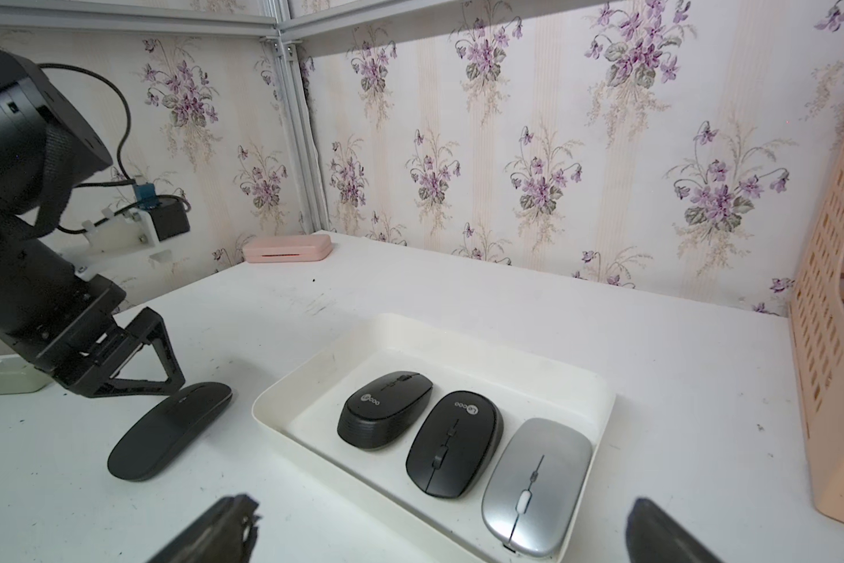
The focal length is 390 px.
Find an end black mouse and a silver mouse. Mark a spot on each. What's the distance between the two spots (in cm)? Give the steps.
End black mouse: pixel (386, 406), depth ≈ 34.5 cm
Silver mouse: pixel (532, 492), depth ≈ 26.7 cm
Difference in the image plane ≈ 11.4 cm
Depth difference = 34.5 − 26.7 = 7.8 cm
Distance = √(difference in the image plane² + depth difference²) = √(11.4² + 7.8²) = 13.8 cm
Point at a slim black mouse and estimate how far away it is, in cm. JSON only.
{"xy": [182, 416], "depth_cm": 36.5}
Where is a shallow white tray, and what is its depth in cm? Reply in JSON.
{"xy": [532, 387], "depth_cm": 37.9}
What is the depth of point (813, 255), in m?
0.418
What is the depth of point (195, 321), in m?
0.571
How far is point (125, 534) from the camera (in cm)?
28.4
